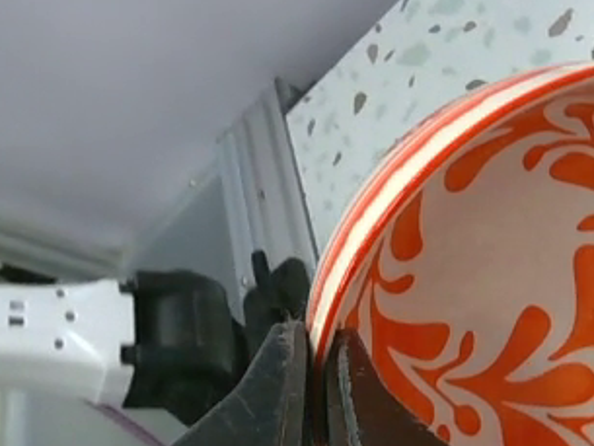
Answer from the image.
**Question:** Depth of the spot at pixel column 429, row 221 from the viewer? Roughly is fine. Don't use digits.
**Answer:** one hundred fifty-four millimetres

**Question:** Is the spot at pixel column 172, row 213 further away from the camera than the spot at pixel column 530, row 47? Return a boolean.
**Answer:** true

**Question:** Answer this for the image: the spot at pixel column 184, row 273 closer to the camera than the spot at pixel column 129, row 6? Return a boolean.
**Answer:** true

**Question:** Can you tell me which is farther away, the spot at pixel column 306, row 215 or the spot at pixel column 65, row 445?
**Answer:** the spot at pixel column 65, row 445

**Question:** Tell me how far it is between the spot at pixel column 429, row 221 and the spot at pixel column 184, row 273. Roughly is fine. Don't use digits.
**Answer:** three hundred fifty-five millimetres

